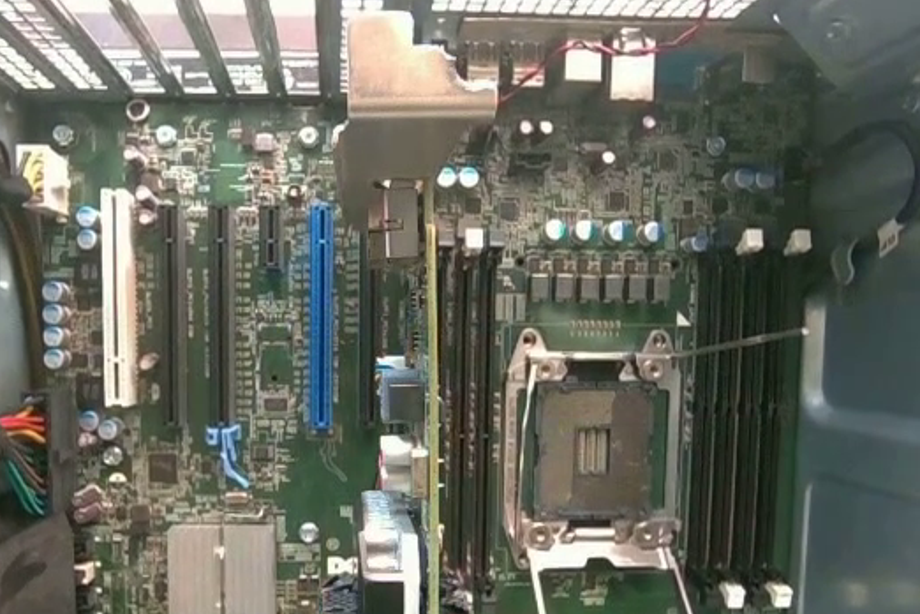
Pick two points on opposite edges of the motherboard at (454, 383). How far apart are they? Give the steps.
True span: about 31.4 cm
Endpoints: (59, 378), (795, 388)
Apparent span = sqrt((795 - 59)^2 + (388 - 378)^2) = 736 px
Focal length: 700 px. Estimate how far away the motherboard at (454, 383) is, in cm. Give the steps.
Distance = focal length * true span / apparent span = 700 * 31.4 / 736 = 29.9 cm
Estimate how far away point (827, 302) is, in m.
0.286
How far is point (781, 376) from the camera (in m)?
0.296
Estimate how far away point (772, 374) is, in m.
0.294
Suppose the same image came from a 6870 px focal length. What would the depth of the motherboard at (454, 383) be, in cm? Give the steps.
Distance = focal length * true span / apparent span = 6870 * 31.4 / 736 = 293.1 cm
